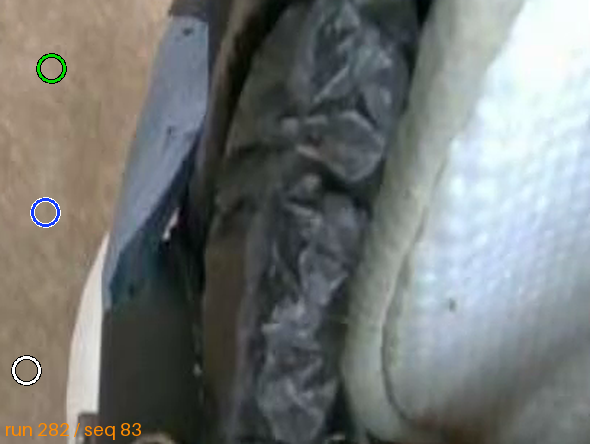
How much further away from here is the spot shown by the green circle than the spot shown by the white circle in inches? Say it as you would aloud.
three inches
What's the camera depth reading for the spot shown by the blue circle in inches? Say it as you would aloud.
nineteen inches
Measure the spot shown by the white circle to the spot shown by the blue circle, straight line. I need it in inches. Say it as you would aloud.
three inches
